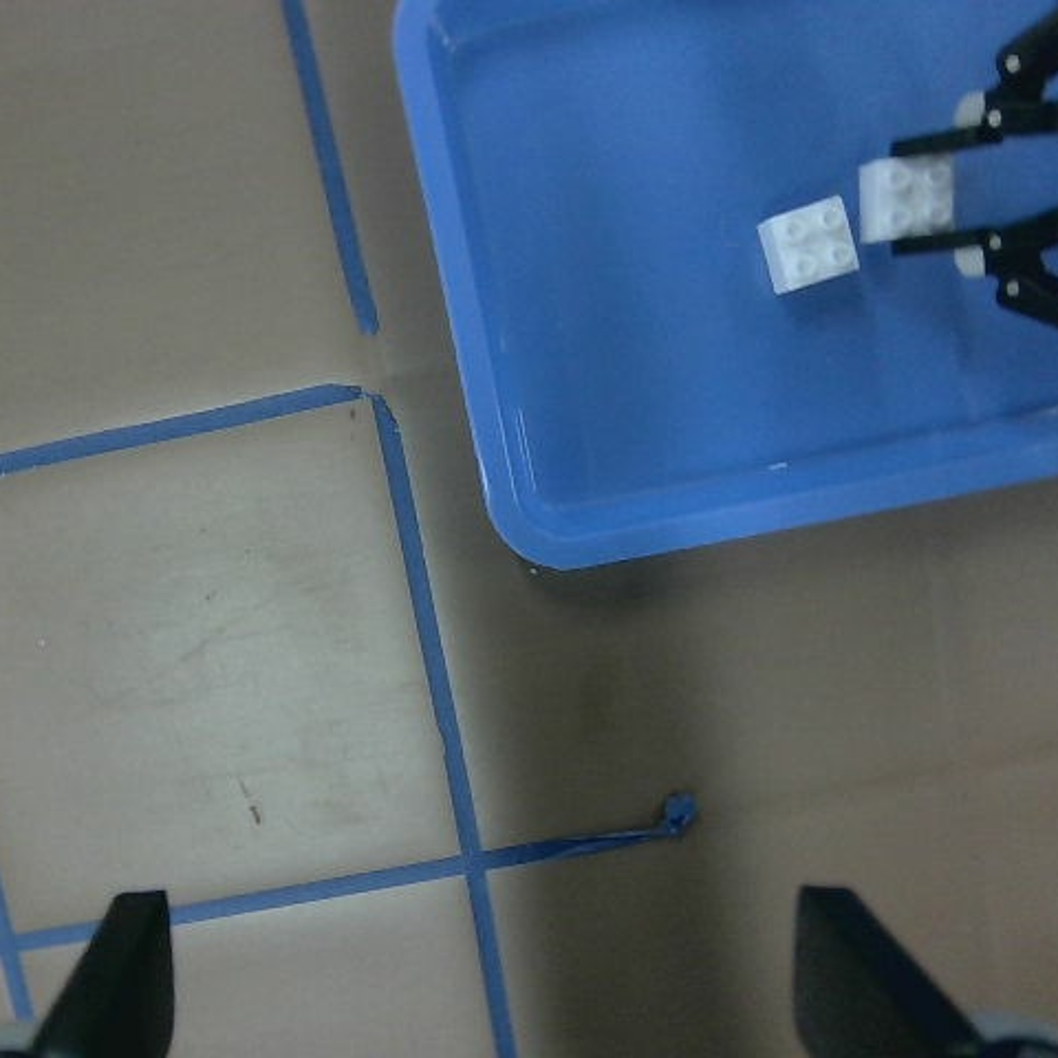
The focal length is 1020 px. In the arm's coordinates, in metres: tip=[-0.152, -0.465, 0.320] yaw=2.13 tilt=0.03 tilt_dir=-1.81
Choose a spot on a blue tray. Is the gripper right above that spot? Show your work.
Blue tray: at (607, 144)
Spot straight below the gripper: (454, 588)
Error right in the image ≈ 0.074 m
Error up in the image ≈ 0.203 m
Image right, in the arm's axes = (cos(yaw), sin(yaw)) = (cos(2.13), sin(2.13)) = (-0.531, 0.848)
Image up, in the arm's axes = (-sin(yaw), cos(yaw)) = (-0.848, -0.531)
Move = error right × image right + error up × image up = 0.074 × (-0.531, 0.848) + 0.203 × (-0.848, -0.531) = (-0.211, -0.045) m
Target = tip + move = (-0.152, -0.465) + (-0.211, -0.045) = (-0.363, -0.510) m
Distance to move = √((-0.211)² + (-0.045)²) = 0.216 m
Lined up (within 0.02 m)? 0.216 ≥ 0.02, so no
